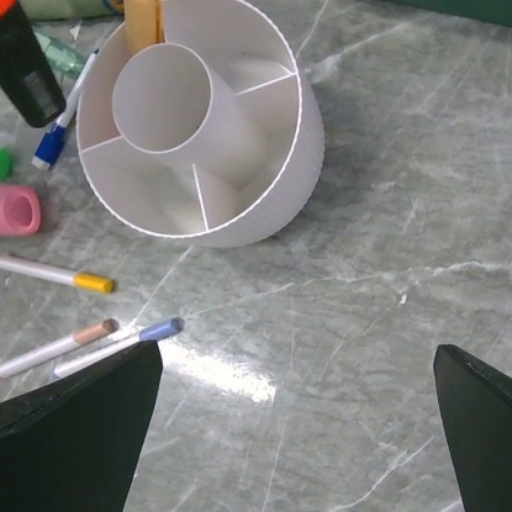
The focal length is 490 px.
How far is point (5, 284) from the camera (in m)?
0.432
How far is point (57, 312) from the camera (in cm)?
41.9
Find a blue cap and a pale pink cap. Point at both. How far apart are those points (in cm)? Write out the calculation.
Blue cap: pixel (169, 327), depth: about 38.4 cm
Pale pink cap: pixel (8, 210), depth: about 38.8 cm
Gap across the image: about 16.3 cm
Depth gap = 38.8 - 38.4 = 0.4 cm
Distance = sqrt(gap across the image^2 + depth gap^2) = sqrt(16.3^2 + 0.4^2) = 16.3 cm
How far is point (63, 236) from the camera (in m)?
0.418
